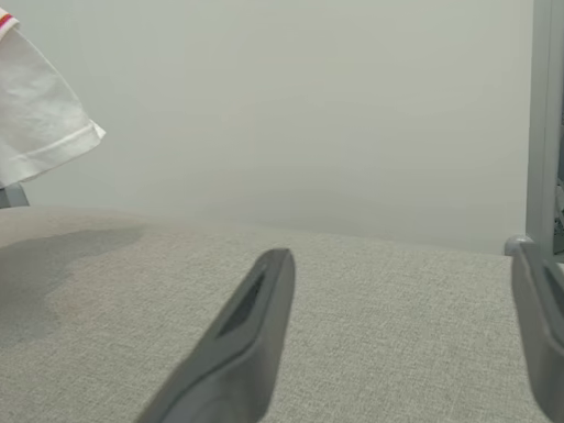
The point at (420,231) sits 719 millimeters from the camera.
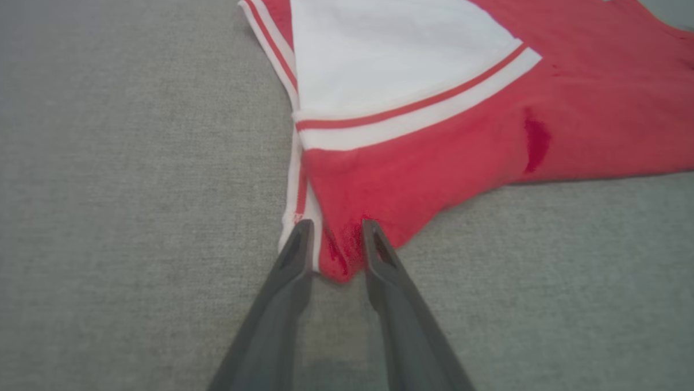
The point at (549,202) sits 132 millimeters from the camera.
